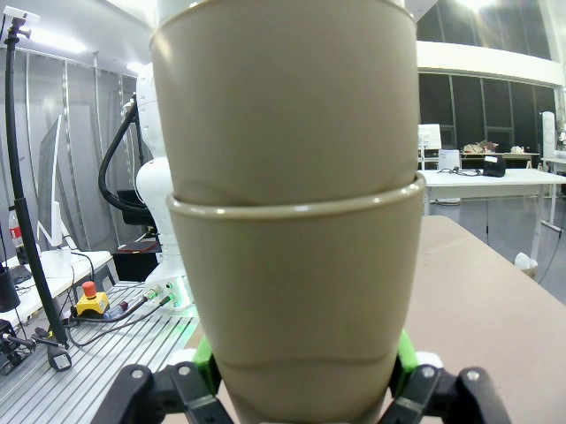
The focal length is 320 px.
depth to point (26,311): 60cm.
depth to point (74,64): 310cm.
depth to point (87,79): 342cm.
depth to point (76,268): 86cm.
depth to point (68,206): 330cm.
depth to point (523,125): 505cm.
